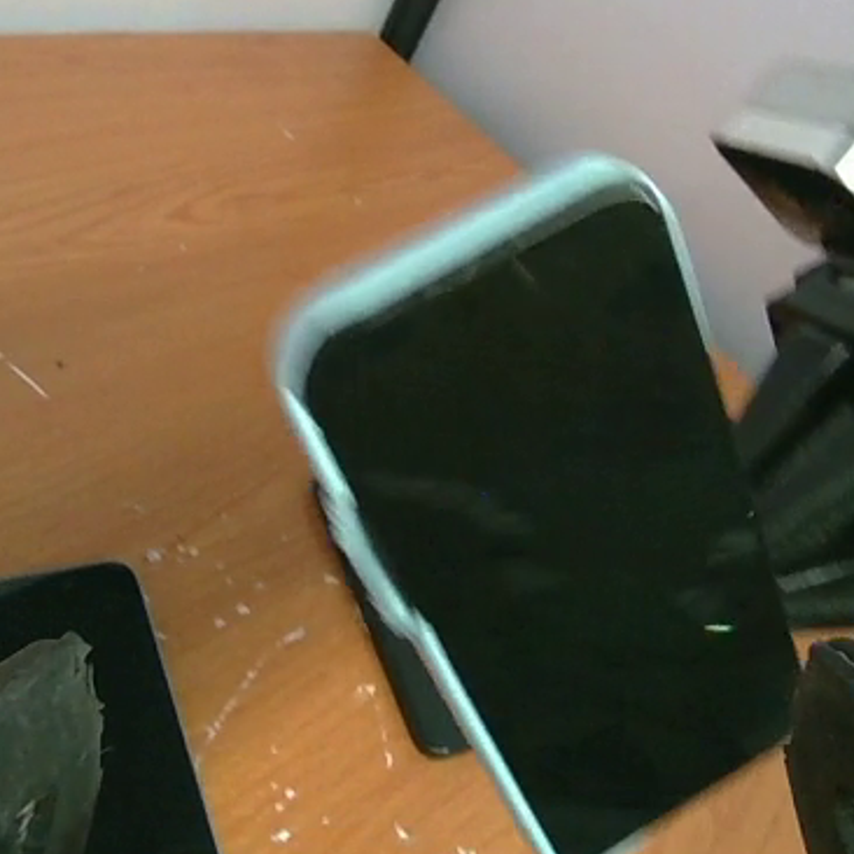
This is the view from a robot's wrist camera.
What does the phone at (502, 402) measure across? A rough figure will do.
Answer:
That'd be about 0.07 metres.
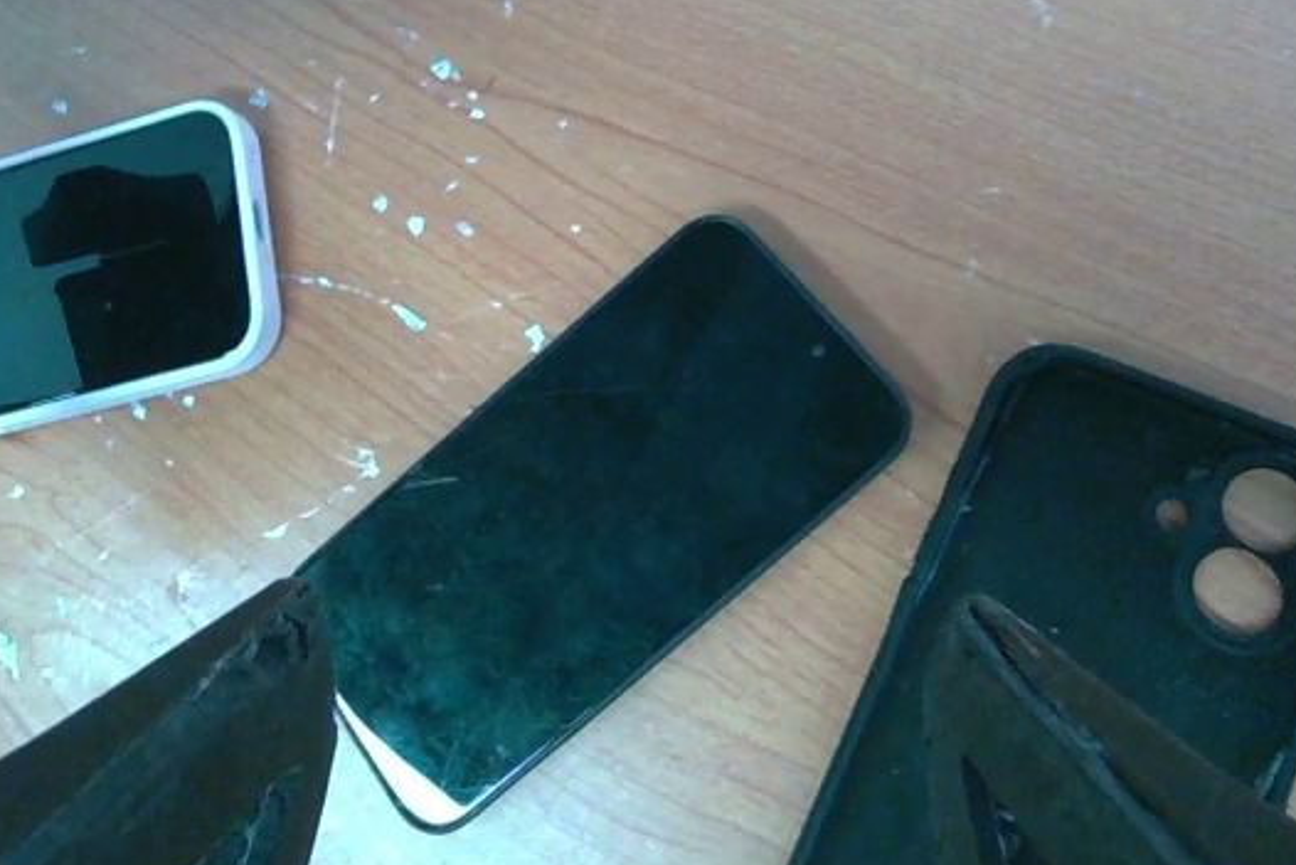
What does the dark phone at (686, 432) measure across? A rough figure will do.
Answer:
That'd be about 0.07 metres.
